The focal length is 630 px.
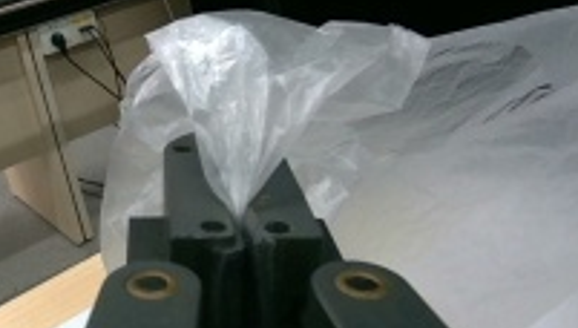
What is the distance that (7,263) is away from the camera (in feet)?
5.937

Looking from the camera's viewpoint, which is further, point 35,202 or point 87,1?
point 35,202

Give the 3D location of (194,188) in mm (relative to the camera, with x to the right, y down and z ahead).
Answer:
(-15, 4, 98)

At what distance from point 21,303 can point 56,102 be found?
124.0 centimetres

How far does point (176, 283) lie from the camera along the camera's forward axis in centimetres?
7.2

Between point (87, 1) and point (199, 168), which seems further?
point (87, 1)

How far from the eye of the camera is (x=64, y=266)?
1767mm

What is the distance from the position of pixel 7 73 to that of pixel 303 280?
1.662m

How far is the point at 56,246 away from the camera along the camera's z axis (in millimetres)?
1879

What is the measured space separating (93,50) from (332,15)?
0.676 meters

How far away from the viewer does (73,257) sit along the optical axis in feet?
5.936

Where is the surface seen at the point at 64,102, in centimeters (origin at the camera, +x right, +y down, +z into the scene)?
(-63.1, -17.4, 167.8)

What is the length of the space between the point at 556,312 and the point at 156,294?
15.77 inches

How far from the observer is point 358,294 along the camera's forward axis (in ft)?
0.242

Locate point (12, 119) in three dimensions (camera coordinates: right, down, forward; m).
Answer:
(-0.750, -0.120, 1.597)

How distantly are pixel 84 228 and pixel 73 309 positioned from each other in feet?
4.581

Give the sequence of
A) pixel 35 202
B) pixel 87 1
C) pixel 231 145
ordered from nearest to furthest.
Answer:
pixel 231 145, pixel 87 1, pixel 35 202

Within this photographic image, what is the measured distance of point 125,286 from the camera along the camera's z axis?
7.1cm

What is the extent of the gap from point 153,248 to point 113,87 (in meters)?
1.742

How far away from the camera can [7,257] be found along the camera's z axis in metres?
1.844

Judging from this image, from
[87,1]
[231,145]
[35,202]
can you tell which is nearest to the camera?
[231,145]

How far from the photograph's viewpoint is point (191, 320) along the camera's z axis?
0.216 ft
